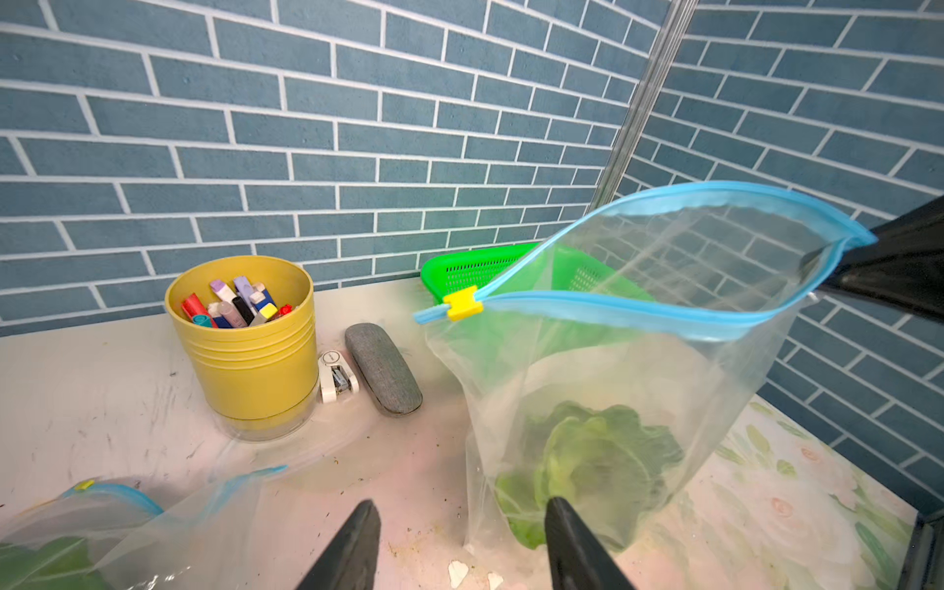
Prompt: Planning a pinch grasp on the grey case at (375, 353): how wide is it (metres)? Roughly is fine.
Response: Around 0.06 m across.

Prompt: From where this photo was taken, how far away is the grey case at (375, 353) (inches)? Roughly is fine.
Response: That's 17 in.

